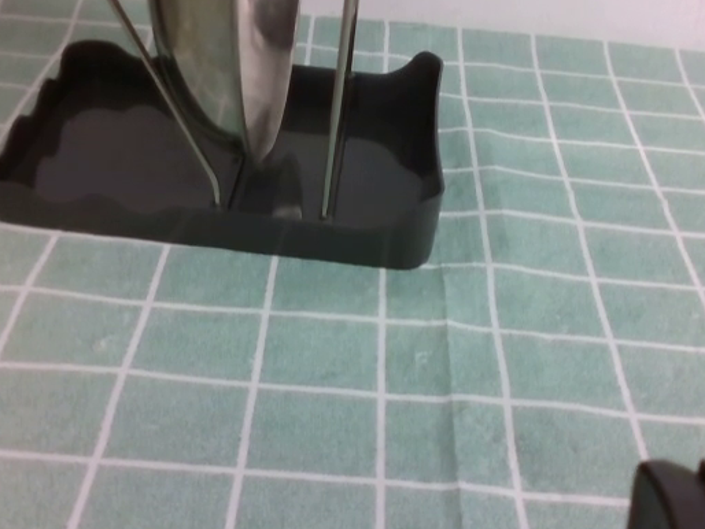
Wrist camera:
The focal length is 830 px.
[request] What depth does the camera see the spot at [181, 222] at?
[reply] 36.4 centimeters
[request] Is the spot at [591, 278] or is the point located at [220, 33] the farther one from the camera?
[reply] The spot at [591, 278]
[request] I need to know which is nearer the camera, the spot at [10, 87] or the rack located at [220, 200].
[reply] The rack located at [220, 200]
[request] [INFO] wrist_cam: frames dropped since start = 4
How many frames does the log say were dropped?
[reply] 4 frames
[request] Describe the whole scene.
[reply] A green surface with white grid lines fills most of the view, and there is a pale area behind it at the top right. Toward the upper left is a black tray-like holder with thin metal rods and a shiny metal piece upright in it. Part of a dark object, likely the gripper, shows in the bottom right corner.
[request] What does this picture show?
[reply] A black plastic holder with metal rods and a shiny rounded metal object in it stands on a green cloth with a white grid pattern.
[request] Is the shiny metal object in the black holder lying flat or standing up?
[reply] It is standing up on its edge.
